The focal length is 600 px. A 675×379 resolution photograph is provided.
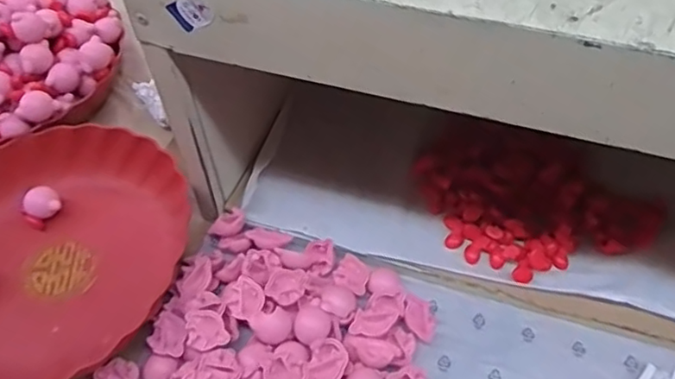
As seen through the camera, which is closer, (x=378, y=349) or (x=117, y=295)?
(x=378, y=349)

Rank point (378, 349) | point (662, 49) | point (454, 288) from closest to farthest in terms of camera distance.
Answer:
point (662, 49) → point (378, 349) → point (454, 288)

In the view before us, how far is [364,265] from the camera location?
509mm

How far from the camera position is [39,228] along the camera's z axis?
56.0 cm

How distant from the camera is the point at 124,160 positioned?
1.882ft

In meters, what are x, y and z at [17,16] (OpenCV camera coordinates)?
(-0.308, -0.167, 0.574)

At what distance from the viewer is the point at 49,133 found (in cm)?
57.1

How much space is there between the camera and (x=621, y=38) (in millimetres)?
272

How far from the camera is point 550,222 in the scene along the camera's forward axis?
1.671 feet

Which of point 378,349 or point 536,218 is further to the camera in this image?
point 536,218

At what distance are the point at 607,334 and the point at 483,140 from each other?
185 millimetres

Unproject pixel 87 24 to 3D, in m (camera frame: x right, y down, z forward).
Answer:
(-0.263, -0.174, 0.626)

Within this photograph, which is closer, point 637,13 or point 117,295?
point 637,13

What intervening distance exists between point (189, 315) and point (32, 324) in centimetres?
14.4

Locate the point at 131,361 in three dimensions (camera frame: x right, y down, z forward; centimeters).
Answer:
(-15.5, 12.8, 47.0)

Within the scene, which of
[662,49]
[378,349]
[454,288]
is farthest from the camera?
[454,288]

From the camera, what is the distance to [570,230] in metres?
0.494

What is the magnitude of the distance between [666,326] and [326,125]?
1.114 ft

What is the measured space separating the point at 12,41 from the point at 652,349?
24.92 inches

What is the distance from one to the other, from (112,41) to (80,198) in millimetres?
179

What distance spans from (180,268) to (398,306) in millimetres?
180

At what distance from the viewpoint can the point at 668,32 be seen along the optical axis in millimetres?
271

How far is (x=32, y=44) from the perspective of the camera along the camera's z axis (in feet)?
1.920
